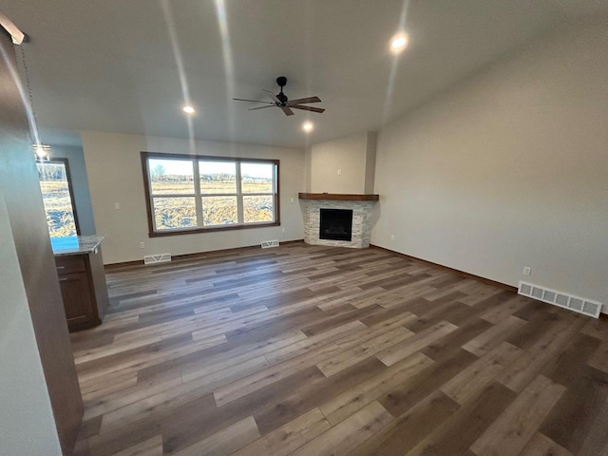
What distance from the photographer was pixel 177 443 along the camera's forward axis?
135 cm

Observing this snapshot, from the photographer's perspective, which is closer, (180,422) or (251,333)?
(180,422)

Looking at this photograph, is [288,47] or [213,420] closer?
[213,420]

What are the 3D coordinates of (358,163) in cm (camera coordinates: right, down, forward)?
(129, -151, 539)

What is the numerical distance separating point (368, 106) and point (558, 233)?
3344mm

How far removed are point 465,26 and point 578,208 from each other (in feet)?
8.44

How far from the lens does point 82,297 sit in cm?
241

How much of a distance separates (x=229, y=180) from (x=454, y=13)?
15.1ft

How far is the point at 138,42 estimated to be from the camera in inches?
91.8

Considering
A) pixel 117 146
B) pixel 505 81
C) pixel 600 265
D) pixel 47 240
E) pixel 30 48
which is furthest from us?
pixel 117 146

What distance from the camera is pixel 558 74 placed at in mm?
2812

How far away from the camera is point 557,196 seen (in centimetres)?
293

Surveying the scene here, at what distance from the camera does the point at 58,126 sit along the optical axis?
146 inches

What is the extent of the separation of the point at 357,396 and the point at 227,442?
35.3 inches

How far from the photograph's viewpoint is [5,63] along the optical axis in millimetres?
1010

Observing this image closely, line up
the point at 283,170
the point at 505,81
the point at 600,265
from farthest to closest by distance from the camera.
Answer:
1. the point at 283,170
2. the point at 505,81
3. the point at 600,265

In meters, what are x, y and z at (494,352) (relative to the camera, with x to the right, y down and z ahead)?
(1.75, 1.15, 2.10)

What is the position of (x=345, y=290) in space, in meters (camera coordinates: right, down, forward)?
(0.60, 0.91, 3.34)

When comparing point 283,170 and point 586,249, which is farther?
point 283,170

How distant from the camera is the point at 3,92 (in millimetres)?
989

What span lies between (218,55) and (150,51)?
2.30ft

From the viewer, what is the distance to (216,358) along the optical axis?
6.64 ft

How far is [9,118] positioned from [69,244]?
2068 mm
